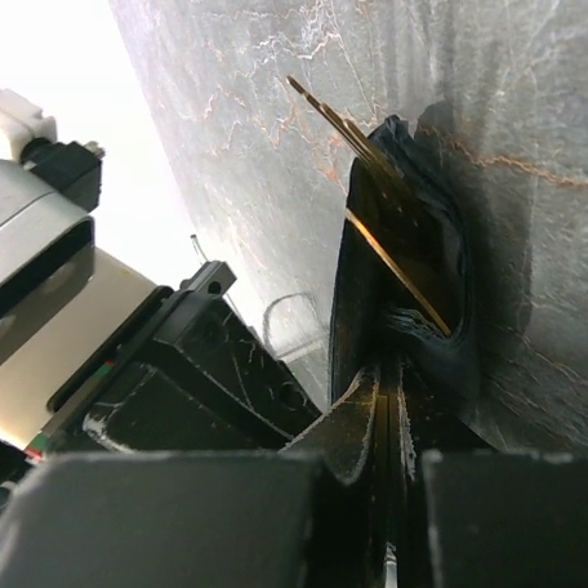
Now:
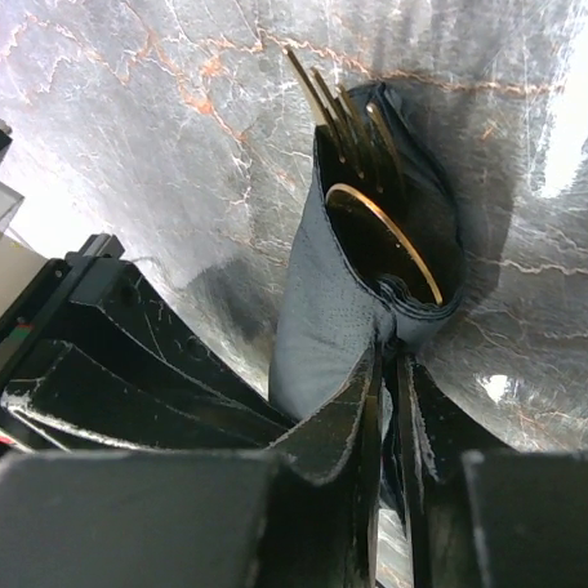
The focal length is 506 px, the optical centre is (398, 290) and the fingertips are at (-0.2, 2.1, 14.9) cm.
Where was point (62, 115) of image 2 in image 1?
[236, 169]
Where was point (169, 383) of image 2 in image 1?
[255, 433]
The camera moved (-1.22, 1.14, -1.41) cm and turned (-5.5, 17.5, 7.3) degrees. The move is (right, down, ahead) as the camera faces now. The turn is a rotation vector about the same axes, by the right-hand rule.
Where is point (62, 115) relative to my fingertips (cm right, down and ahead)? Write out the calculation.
In image 1: (236, 169)
Lens distortion: too large to triangulate
Depth by eye: about 23.8 cm
Right of the camera: about -16.0 cm
Down from the camera: about -8.3 cm
From the fingertips = (right, down, depth) - fingertips = (-16.0, -8.3, 23.8) - (-0.2, 2.1, 14.9) = (-15.8, -10.4, 8.9) cm
Between the fingers? no
